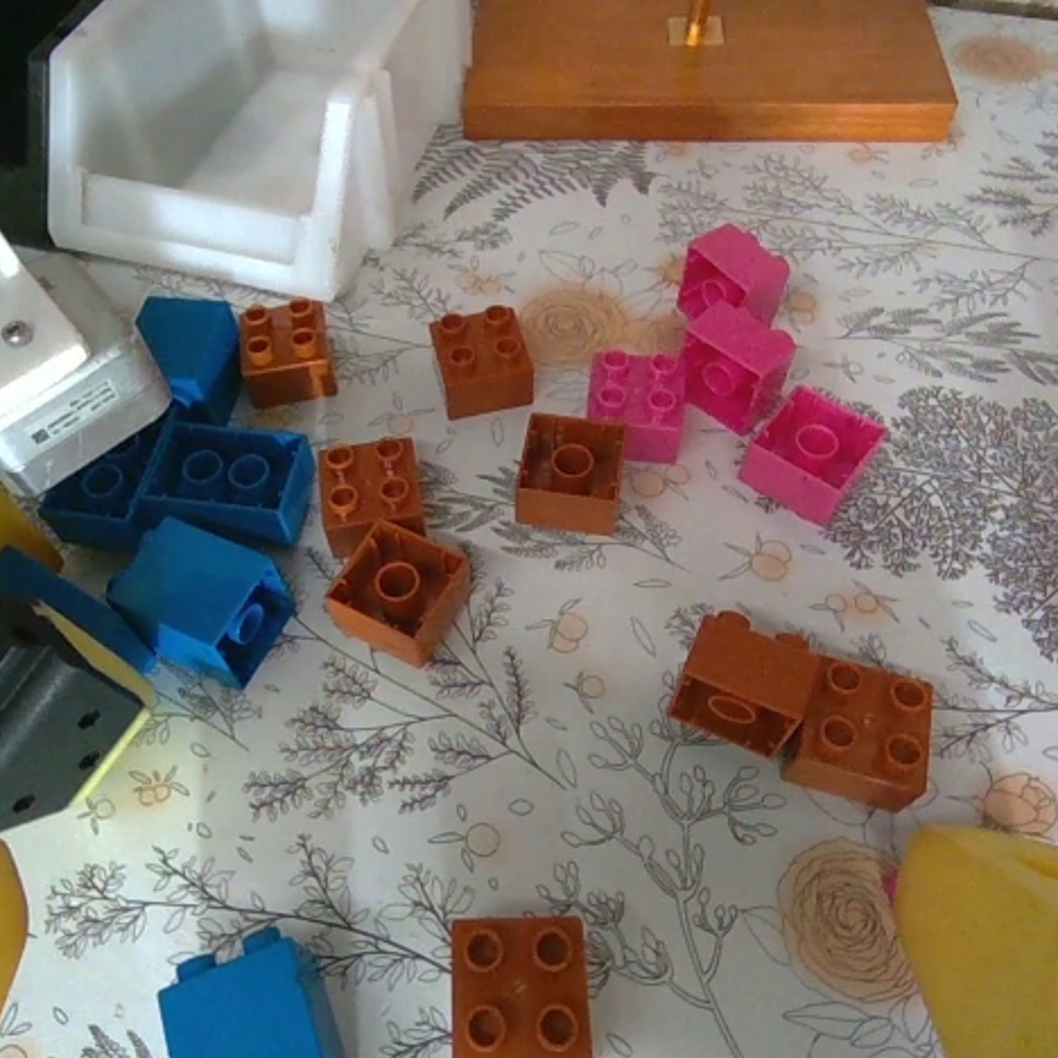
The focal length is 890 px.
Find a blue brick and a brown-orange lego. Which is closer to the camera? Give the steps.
Blue brick: at (204, 597), depth ~ 24.9 cm
Brown-orange lego: at (521, 970), depth ~ 20.5 cm
Comparison: 20.5 < 24.9
Closer to the camera: brown-orange lego
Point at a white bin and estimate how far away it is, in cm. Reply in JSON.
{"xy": [240, 141], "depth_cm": 41.1}
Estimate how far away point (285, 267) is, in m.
0.32
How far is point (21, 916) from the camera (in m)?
0.10
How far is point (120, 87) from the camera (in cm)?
34.4
